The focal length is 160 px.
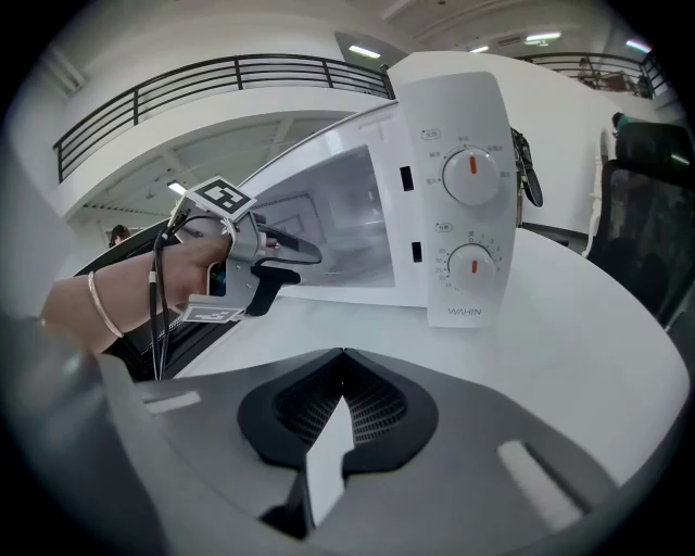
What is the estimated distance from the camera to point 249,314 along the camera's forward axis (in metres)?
0.18

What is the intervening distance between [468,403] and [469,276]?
96 millimetres

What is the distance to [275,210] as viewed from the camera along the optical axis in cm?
35.8

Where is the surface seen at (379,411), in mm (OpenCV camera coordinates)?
(15, 71, 69)

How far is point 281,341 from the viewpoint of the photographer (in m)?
0.26

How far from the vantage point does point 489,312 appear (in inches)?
5.30

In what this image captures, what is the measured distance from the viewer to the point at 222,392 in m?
0.05

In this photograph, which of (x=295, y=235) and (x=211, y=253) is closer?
(x=211, y=253)

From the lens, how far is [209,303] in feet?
0.35

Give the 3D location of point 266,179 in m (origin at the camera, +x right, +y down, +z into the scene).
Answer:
(-0.117, -0.132, 0.198)

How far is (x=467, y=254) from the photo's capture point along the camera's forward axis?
0.368 feet

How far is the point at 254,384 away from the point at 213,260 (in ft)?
0.44

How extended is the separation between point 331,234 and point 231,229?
39.9 centimetres

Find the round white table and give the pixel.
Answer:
(577,325)

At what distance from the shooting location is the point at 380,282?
23.0 cm

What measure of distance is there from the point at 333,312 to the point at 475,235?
9.06 inches

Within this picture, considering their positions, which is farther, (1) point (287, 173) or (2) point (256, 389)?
(1) point (287, 173)

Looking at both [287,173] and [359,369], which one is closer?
[359,369]
